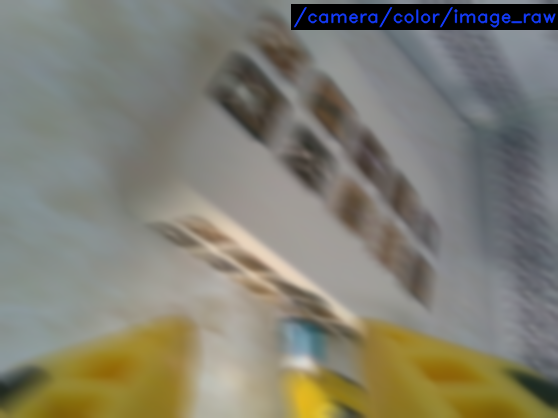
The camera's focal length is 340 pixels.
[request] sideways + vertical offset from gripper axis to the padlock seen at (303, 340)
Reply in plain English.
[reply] I'd say 19mm right and 110mm down.
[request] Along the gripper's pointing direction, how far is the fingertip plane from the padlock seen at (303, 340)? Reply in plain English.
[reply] The padlock seen at (303, 340): 102mm.
